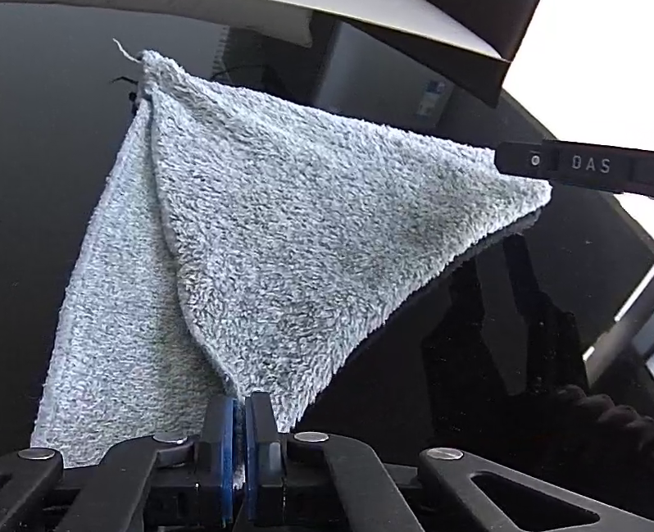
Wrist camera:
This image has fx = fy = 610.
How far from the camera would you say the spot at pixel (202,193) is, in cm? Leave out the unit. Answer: 25.4
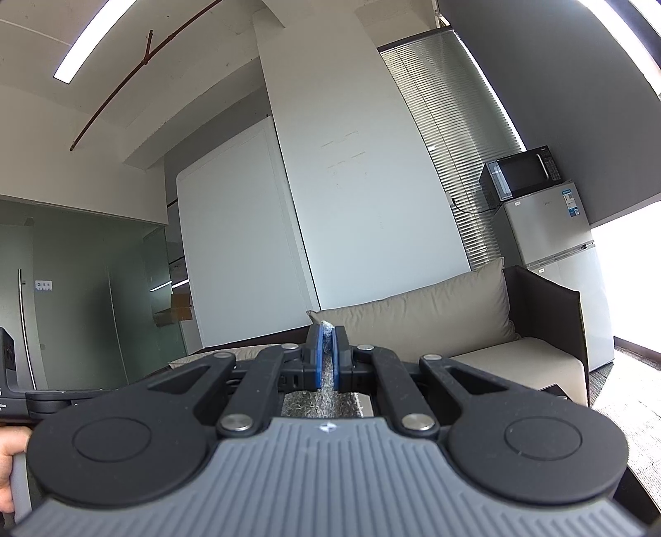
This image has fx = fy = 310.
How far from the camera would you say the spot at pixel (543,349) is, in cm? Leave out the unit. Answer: 85.3
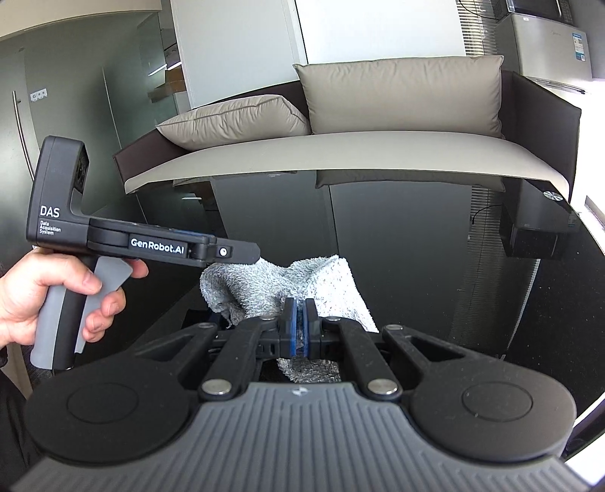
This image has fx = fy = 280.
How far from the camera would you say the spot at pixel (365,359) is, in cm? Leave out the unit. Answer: 6.9
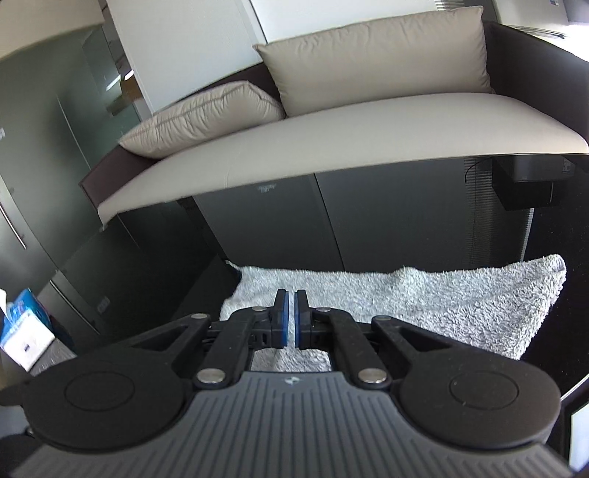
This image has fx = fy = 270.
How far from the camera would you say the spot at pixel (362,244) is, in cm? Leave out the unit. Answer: 27.6
